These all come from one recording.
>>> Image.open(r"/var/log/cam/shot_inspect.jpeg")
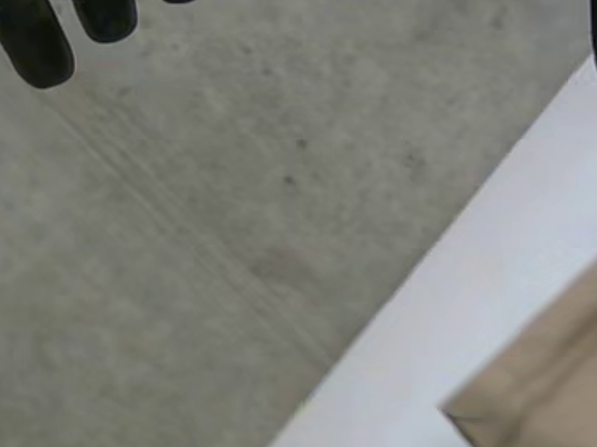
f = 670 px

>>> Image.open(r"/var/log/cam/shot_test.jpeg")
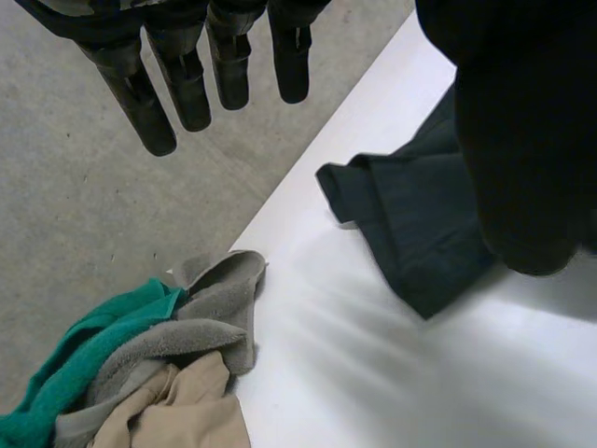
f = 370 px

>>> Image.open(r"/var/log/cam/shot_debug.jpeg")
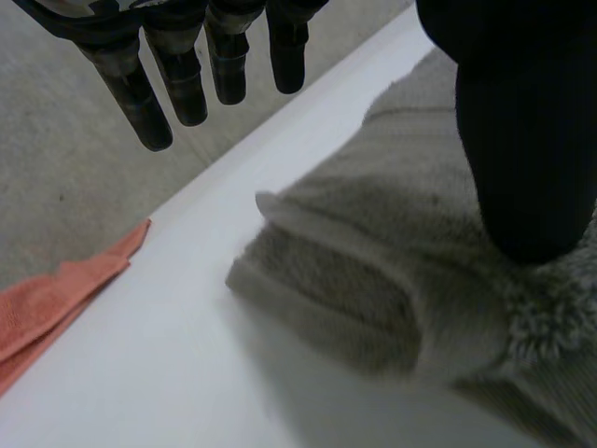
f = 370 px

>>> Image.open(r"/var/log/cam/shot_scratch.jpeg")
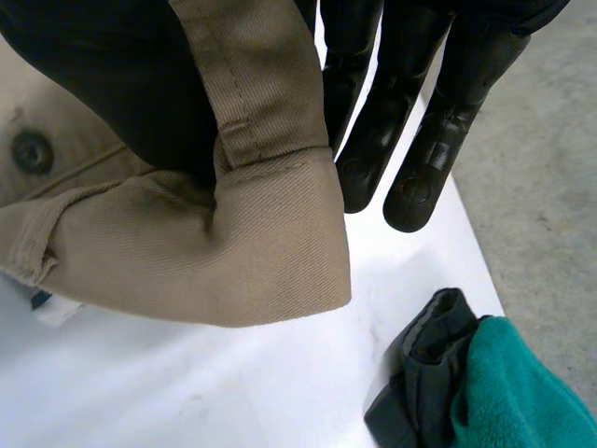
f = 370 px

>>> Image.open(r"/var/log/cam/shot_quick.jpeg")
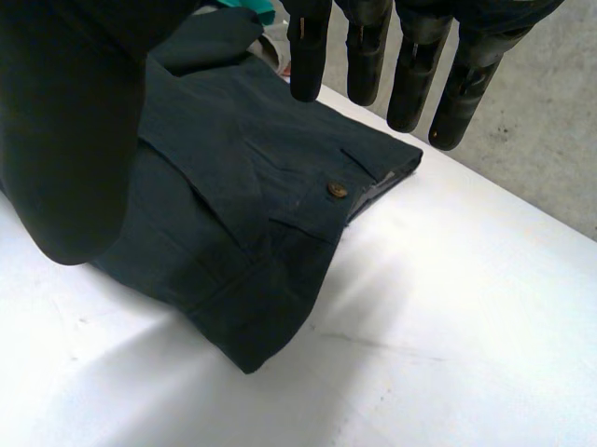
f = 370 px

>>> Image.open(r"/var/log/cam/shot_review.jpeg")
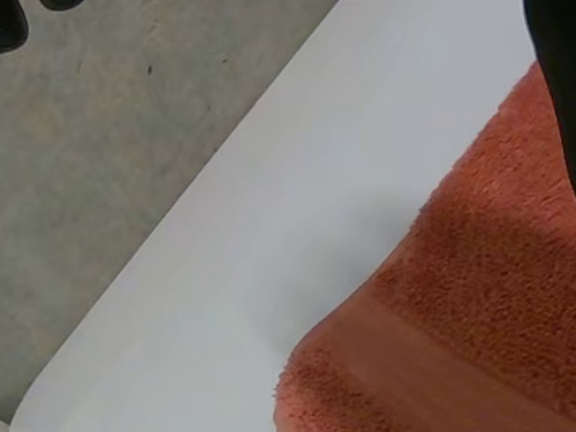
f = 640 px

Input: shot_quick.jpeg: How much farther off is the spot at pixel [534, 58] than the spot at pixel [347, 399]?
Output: ~35.2 centimetres.
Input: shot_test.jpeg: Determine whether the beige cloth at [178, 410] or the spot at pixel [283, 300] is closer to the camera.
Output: The beige cloth at [178, 410].
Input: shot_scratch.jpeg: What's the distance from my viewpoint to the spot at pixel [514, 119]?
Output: ~57.9 centimetres.
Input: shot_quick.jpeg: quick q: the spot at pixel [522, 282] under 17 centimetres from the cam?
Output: No.
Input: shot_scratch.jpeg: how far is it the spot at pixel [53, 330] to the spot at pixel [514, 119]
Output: ~65.1 centimetres.
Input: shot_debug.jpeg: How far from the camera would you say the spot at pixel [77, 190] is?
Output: ~54.7 centimetres.
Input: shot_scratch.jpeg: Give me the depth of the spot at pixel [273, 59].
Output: ~8.2 centimetres.
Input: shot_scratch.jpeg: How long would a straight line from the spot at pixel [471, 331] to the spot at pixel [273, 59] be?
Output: ~41.4 centimetres.
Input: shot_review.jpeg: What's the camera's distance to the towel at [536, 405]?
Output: ~18.7 centimetres.
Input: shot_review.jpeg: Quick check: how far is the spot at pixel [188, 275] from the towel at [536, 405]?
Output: ~30.5 centimetres.
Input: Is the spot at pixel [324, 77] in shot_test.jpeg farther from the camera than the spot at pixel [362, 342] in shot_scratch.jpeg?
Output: Yes.
